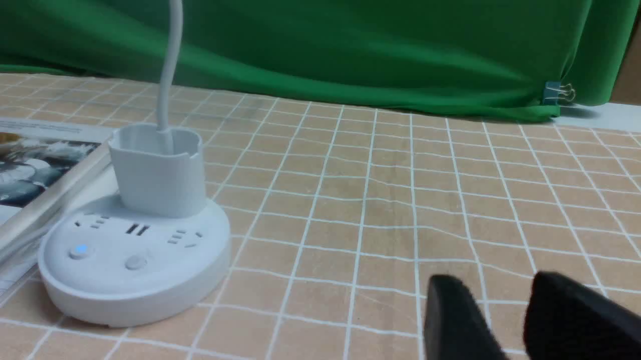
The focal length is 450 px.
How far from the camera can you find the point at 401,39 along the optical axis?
2.009ft

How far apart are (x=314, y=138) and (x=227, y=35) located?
22.1 centimetres

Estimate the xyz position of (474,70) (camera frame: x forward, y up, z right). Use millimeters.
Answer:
(619, 161, 196)

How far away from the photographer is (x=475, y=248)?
0.382 m

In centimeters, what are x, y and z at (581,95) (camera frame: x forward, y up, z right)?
(63.2, 12.8, 34.8)

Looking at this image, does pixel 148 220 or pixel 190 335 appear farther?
pixel 148 220

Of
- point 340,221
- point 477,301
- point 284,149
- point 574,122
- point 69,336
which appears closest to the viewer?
point 69,336

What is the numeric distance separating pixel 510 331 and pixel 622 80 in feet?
1.699

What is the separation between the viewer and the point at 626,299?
0.338 m

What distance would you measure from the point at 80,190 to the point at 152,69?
1.062 ft

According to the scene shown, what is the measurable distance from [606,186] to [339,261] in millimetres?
314

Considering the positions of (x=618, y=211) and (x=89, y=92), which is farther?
(x=89, y=92)

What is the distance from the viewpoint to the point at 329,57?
2.097 ft

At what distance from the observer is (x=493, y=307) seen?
0.326 m

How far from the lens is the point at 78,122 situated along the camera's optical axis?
559 mm

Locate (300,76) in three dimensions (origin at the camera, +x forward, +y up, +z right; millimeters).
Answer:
(660, 162, -43)

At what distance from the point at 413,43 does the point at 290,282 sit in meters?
0.409

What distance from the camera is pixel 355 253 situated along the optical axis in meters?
0.368

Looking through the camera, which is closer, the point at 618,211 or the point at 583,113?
the point at 618,211

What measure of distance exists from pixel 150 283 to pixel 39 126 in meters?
0.284

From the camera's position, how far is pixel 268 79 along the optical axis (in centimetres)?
65.9

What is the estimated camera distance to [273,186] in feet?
1.480

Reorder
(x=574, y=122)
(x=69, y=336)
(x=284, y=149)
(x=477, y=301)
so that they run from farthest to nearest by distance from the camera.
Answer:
(x=574, y=122)
(x=284, y=149)
(x=477, y=301)
(x=69, y=336)
